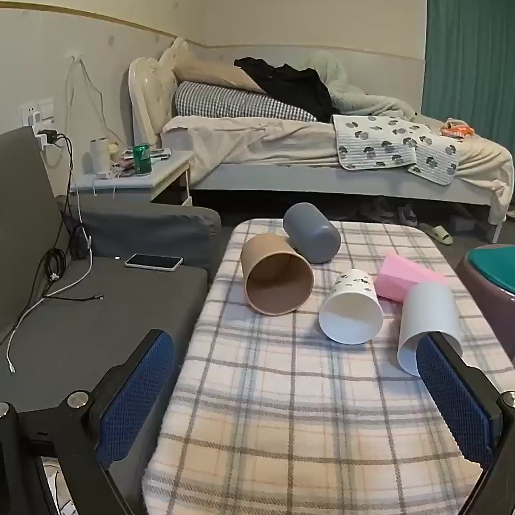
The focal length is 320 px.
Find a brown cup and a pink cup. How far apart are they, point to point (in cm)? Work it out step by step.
Brown cup: pixel (275, 275), depth ≈ 45.9 cm
Pink cup: pixel (406, 281), depth ≈ 39.3 cm
Gap across the image ≈ 17.3 cm
Depth gap = 45.9 - 39.3 = 6.6 cm
Total distance = √(gap across the image² + depth gap²) = √(17.3² + 6.6²) = 18.5 cm
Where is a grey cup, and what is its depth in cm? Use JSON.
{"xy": [311, 232], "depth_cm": 48.4}
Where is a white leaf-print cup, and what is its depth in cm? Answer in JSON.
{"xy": [351, 308], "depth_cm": 33.9}
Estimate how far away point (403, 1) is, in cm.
219.8
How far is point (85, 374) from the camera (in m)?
0.48
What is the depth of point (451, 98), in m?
2.67
